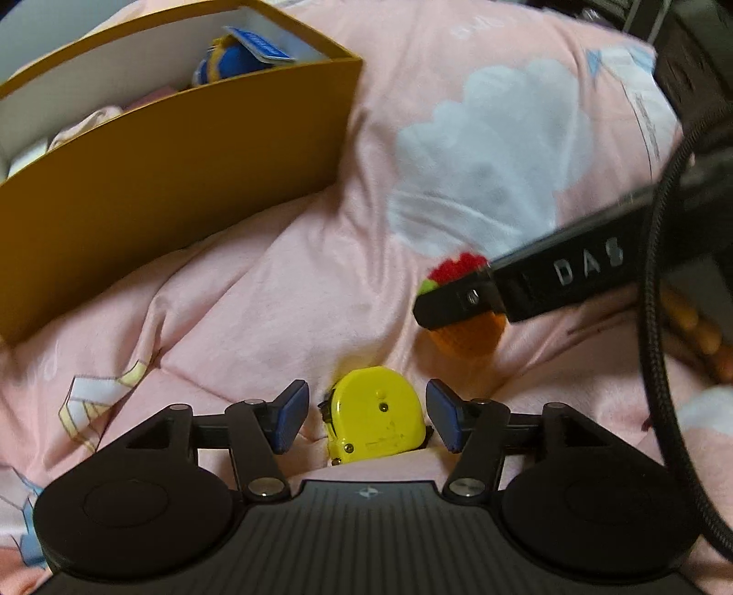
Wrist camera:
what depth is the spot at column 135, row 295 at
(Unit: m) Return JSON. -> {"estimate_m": 0.16}
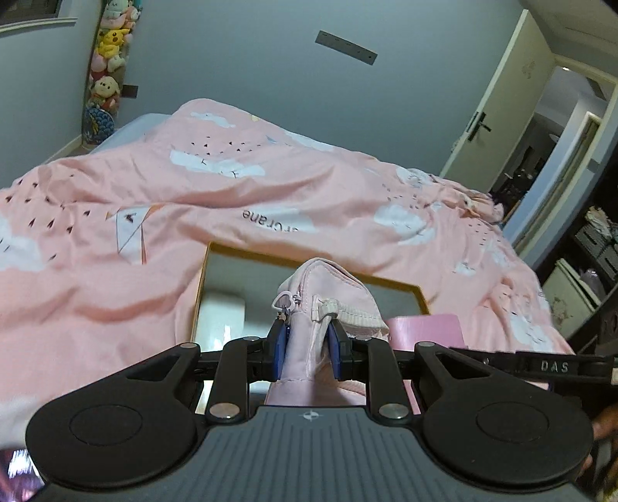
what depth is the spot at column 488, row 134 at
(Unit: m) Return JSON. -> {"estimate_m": 1.66}
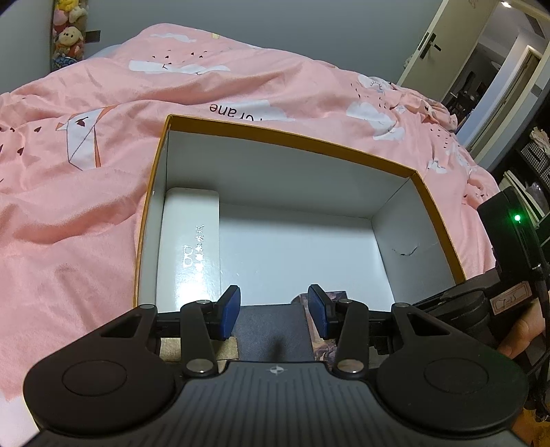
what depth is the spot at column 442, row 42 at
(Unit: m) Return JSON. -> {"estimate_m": 1.19}
